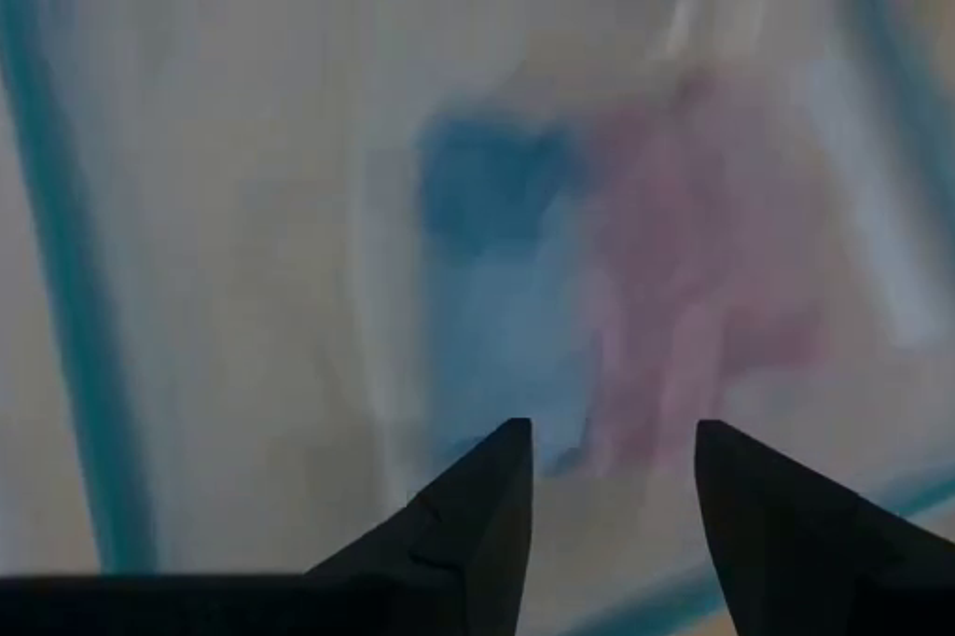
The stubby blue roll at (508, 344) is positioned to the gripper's left.
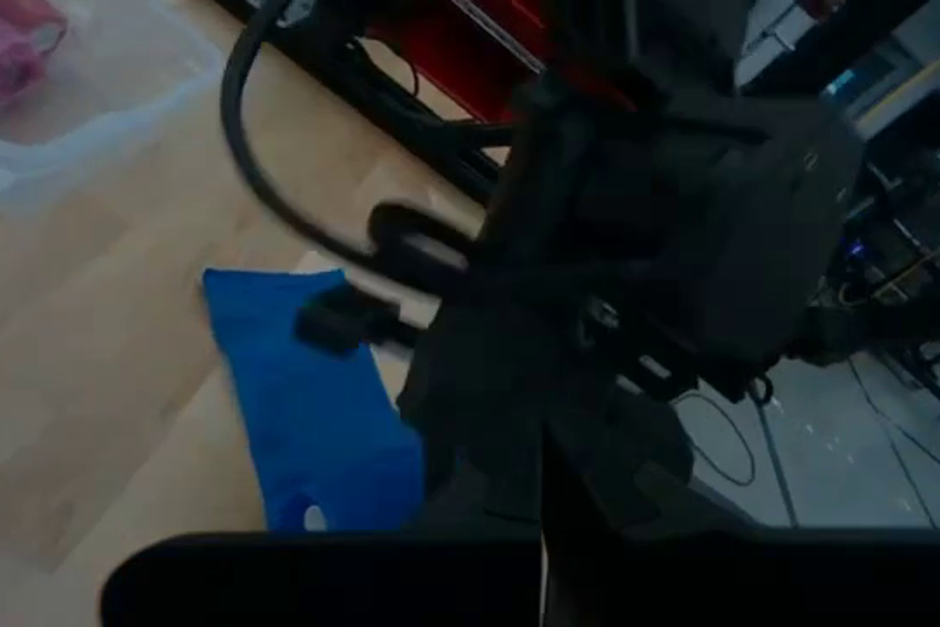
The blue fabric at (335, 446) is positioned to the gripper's left.
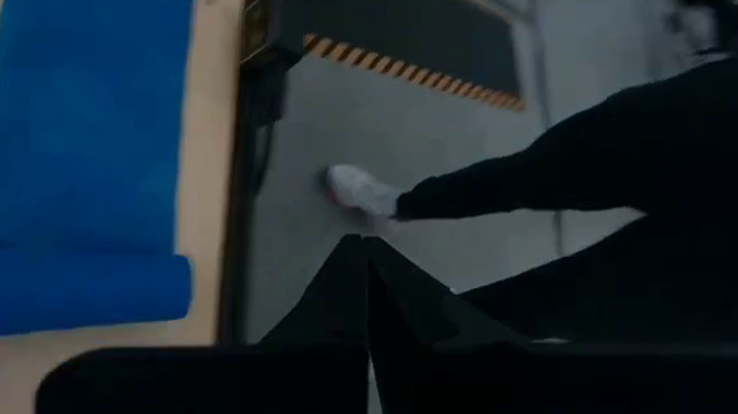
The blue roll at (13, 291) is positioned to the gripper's left.
